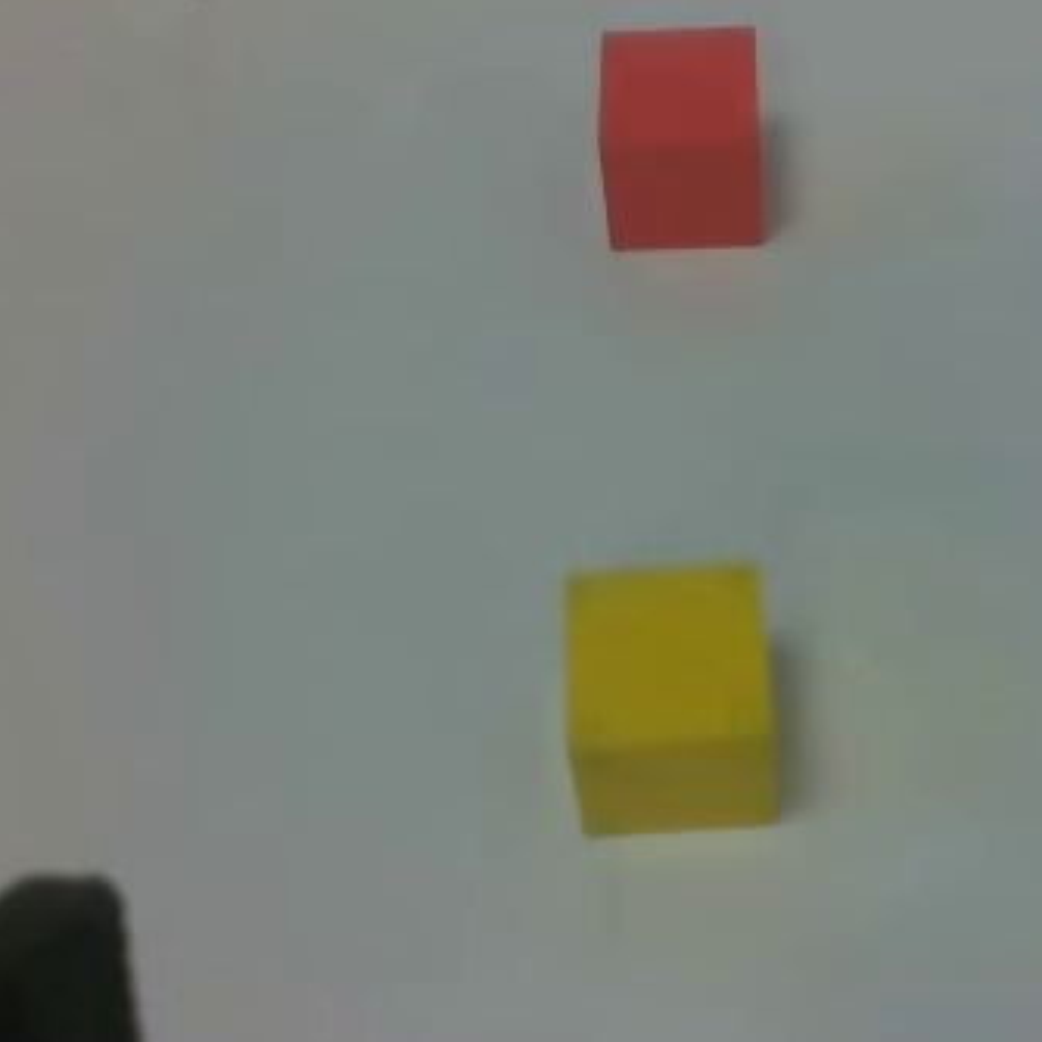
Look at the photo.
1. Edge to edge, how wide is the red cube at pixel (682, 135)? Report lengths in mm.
roughly 39 millimetres
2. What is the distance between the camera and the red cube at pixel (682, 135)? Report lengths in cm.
roughly 46.6 centimetres
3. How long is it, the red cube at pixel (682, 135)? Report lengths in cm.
roughly 5.5 centimetres
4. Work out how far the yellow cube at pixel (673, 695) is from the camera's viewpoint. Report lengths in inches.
roughly 14.7 inches
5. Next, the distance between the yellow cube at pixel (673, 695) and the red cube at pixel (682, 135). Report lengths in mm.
roughly 158 millimetres
